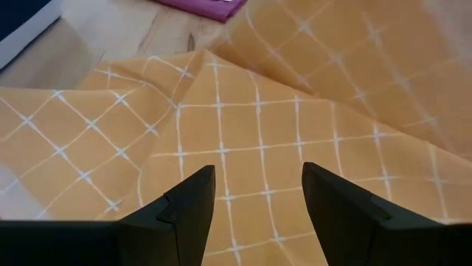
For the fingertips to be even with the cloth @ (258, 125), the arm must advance 5 inches.
